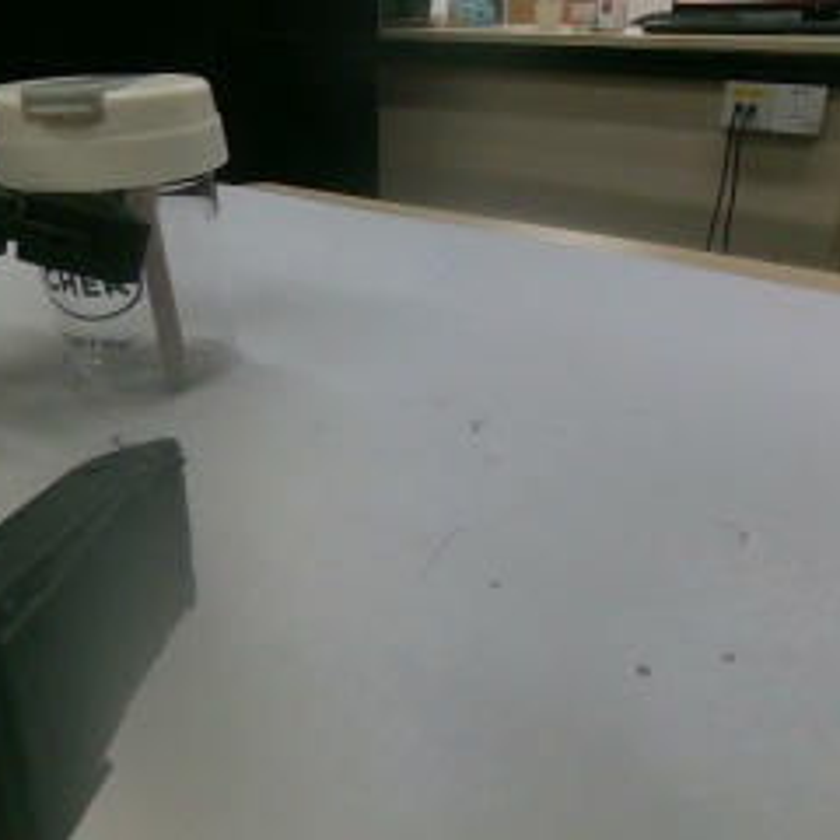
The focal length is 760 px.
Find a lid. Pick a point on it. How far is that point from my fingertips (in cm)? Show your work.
Where the fingertips would meet: pixel (528, 463), depth ≈ 11.2 cm
Lid: pixel (85, 131), depth ≈ 25.0 cm
Ahead = object depth − fingertip depth = 25.0 − 11.2 = 13.8 cm
Right of the fingertips ≈ -13.5 cm
Down from the fingertips ≈ -10.2 cm
Distance = √(ahead² + right² + down²) = √(13.8² + (-13.5)² + (-10.2)²) = 21.8 cm
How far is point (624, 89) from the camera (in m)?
1.459
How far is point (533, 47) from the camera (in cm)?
149.6
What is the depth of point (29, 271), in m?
0.445
